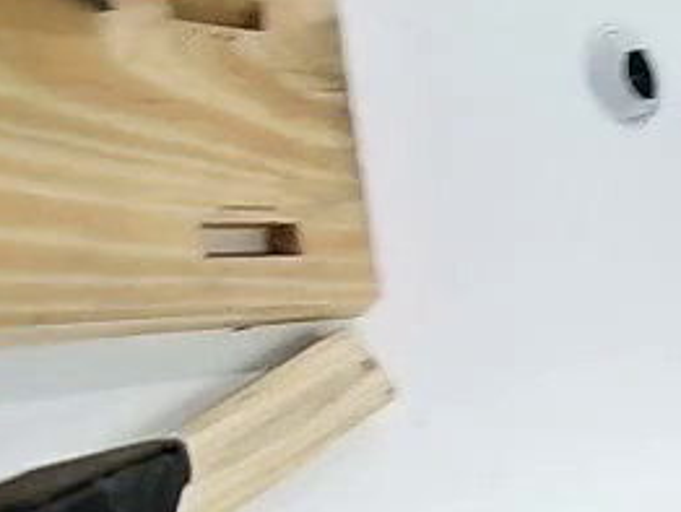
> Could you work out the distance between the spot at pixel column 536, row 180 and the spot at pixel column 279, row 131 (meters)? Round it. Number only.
0.14
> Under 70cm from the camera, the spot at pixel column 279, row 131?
yes
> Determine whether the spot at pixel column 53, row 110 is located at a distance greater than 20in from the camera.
no
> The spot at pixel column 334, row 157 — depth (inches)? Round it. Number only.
12
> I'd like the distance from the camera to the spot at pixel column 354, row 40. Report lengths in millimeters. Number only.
362
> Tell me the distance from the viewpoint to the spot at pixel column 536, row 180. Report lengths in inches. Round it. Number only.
15
